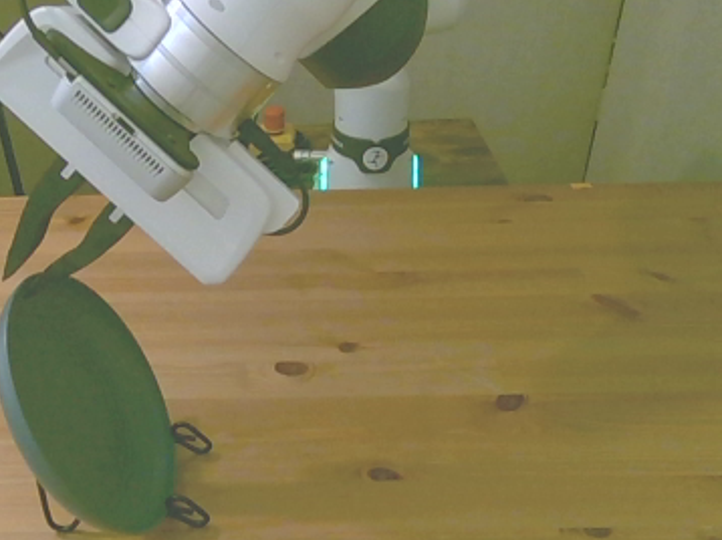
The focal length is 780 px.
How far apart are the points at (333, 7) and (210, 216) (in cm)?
14.2
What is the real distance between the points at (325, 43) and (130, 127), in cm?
14.5
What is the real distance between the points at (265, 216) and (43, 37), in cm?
16.9
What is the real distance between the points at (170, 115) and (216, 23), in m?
0.063
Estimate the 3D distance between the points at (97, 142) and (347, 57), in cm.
17.6
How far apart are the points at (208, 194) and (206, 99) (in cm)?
6.4
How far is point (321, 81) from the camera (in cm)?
55.3
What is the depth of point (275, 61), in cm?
43.7
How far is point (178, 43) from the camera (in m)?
0.426
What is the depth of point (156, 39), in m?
0.430
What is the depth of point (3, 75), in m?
0.475
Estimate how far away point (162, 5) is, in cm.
43.4
